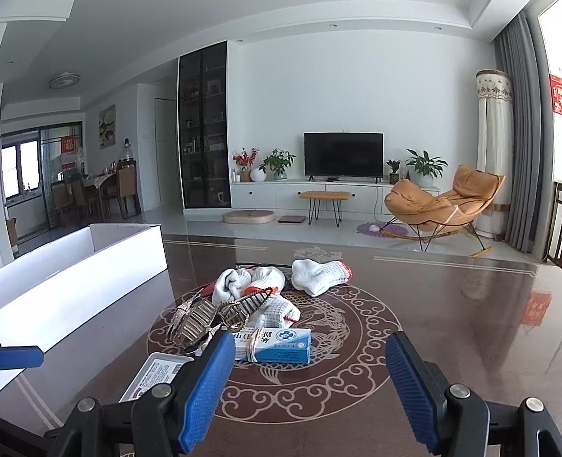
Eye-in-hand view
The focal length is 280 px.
**Identify whichever of point <378, 76> and point <142, 79> lies farther from the camera.**
point <142, 79>

**Would you say point <275, 51> sits under 200 cm away from the camera?**
no

**If I drew a straight line from point <142, 79> to point <275, 51>, how long would it be in centimetres? Leave out the unit.**
228.3

**I'm wondering how far point <372, 346> is from point <228, 391>. (in centimetres) Leave out the unit.**
18.4

